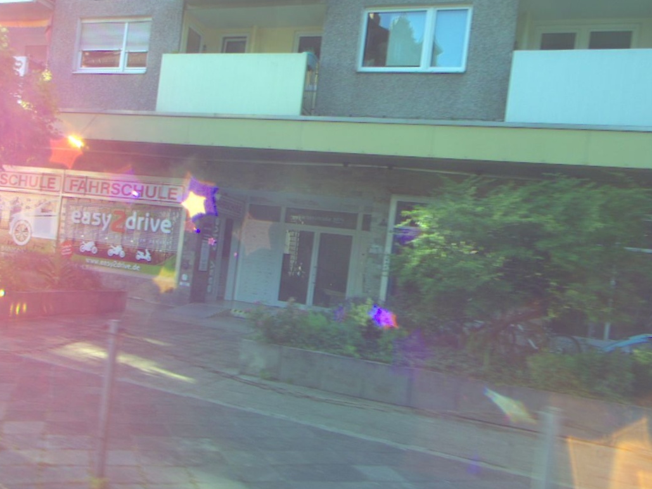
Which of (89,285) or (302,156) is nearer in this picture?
(89,285)

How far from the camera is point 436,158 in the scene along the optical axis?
11.7 m

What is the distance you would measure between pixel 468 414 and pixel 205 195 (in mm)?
9493

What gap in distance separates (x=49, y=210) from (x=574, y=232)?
13332 millimetres

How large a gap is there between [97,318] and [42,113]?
508 centimetres

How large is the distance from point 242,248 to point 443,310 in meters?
10.6

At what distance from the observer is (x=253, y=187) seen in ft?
46.3

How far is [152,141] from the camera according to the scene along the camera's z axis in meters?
13.3

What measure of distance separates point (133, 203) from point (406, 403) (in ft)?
33.6

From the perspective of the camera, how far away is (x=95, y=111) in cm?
1551

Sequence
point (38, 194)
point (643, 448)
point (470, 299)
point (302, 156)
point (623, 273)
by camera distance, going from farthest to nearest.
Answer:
1. point (38, 194)
2. point (302, 156)
3. point (470, 299)
4. point (623, 273)
5. point (643, 448)

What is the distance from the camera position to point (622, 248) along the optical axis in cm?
701

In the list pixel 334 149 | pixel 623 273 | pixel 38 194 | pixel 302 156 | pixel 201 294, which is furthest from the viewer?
pixel 38 194

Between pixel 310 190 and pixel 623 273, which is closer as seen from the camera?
pixel 623 273

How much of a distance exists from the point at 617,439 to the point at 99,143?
11.9 metres

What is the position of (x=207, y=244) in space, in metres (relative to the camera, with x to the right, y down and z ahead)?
(-2.86, -0.01, 14.84)

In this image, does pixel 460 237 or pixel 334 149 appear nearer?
pixel 460 237

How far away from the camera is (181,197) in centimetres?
1470

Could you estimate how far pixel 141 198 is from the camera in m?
15.0

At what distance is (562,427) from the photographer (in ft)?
20.9

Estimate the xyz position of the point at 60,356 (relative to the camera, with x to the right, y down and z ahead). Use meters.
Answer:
(-3.12, 1.27, 7.02)

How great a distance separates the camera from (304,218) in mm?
16668

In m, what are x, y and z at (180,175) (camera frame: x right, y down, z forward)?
(-3.47, -1.58, 14.65)
